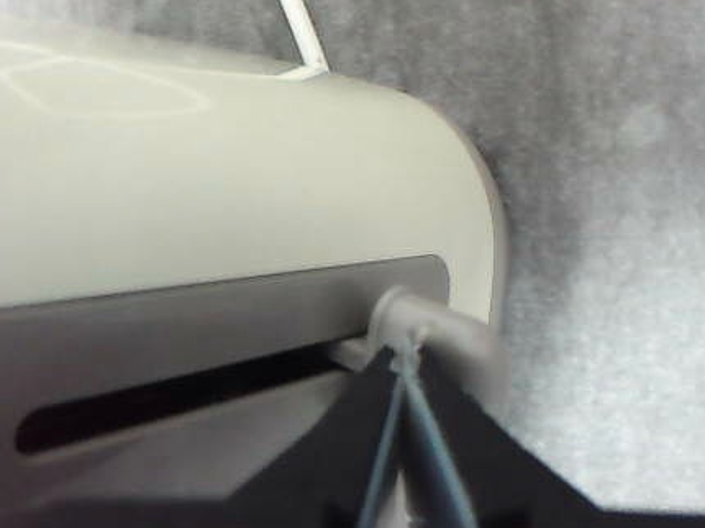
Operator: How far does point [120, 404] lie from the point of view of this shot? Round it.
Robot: ~12 centimeters
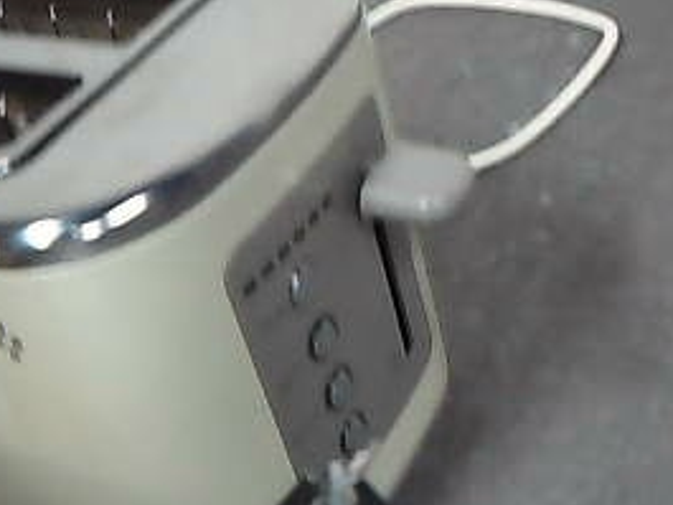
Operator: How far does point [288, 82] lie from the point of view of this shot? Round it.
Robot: ~29 centimeters
